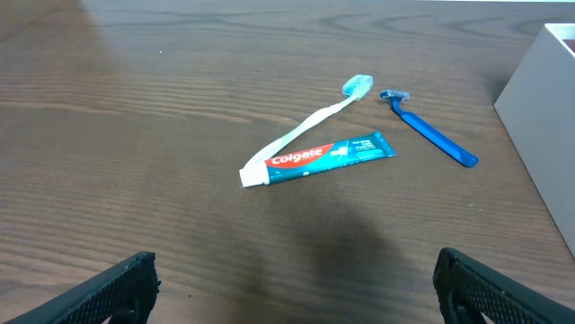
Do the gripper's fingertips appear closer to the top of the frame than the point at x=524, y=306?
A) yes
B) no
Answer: A
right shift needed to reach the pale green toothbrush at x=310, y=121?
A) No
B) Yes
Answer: B
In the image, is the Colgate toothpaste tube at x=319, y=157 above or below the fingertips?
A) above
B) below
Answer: A
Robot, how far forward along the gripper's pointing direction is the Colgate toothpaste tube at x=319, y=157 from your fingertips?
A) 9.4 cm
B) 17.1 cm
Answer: B
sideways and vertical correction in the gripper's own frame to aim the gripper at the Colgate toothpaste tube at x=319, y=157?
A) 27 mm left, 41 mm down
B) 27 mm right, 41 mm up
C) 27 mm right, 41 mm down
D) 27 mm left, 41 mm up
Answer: C
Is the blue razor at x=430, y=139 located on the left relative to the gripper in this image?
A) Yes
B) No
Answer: B
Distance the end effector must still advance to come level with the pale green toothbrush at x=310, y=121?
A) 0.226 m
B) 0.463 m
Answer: A
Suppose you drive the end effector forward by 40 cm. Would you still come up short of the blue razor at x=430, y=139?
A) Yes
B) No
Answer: B
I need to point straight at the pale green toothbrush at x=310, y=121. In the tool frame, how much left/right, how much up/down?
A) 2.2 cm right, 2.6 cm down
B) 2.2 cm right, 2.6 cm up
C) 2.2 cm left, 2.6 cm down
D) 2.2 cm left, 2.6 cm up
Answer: A
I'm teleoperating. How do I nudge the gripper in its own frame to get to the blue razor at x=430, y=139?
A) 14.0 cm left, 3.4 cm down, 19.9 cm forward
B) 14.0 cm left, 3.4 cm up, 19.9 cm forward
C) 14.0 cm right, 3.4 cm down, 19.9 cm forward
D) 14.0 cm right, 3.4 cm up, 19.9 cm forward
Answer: C
